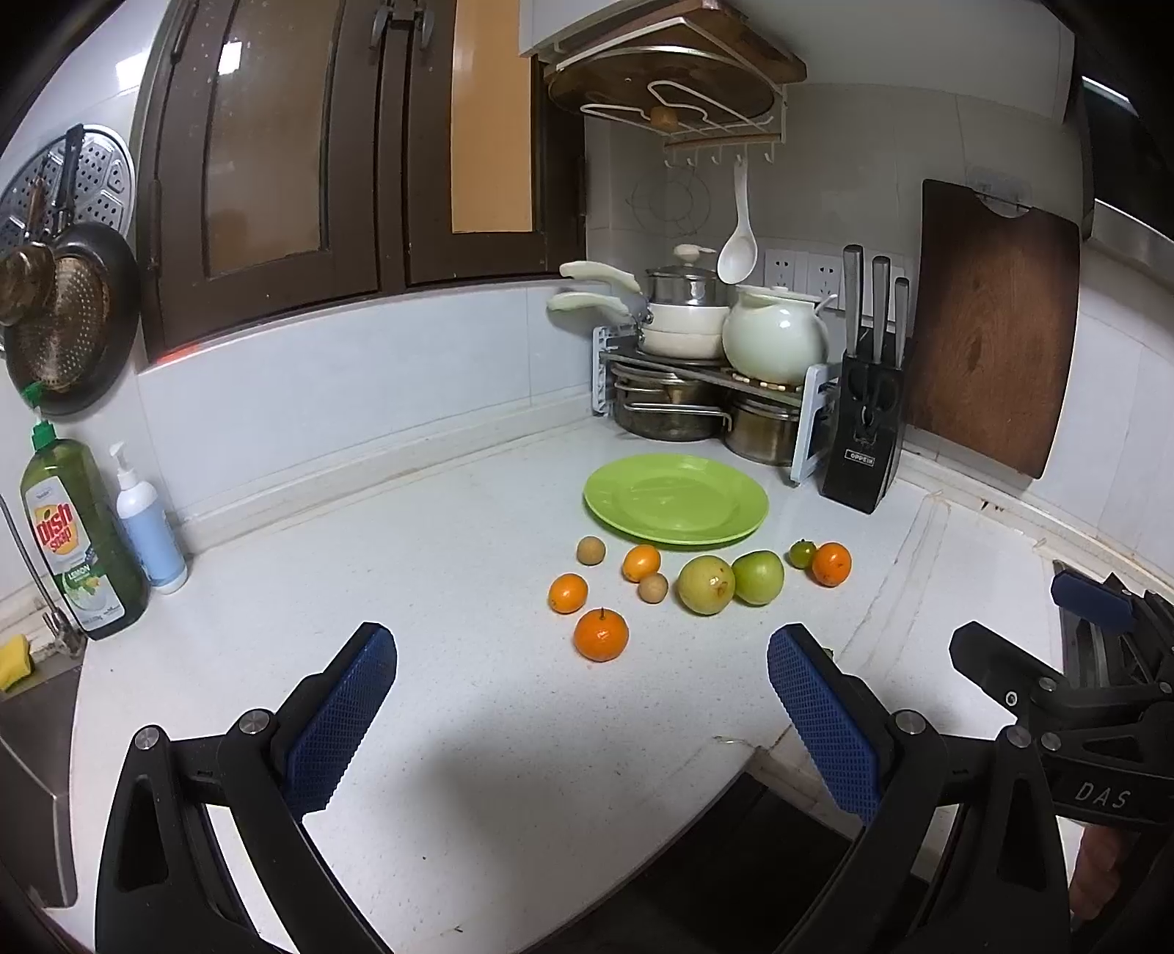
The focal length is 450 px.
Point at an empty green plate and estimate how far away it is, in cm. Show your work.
Location: (676, 500)
Opposite edges: (582, 492), (768, 509)
Span in pixels = sqrt((768 - 582)^2 + (509 - 492)^2) = 187 px
Physical span ≈ 22.2 cm
Depth = focal length * physical span / span in pixels = 450 * 22.2 / 187 = 53.4 cm
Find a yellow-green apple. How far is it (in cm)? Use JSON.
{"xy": [706, 585], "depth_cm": 35.3}
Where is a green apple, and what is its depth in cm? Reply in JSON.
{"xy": [757, 577], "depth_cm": 36.0}
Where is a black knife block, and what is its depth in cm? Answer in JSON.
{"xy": [866, 448], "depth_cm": 49.6}
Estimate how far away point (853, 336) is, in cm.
44.0
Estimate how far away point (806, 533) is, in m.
0.48
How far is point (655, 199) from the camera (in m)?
0.68
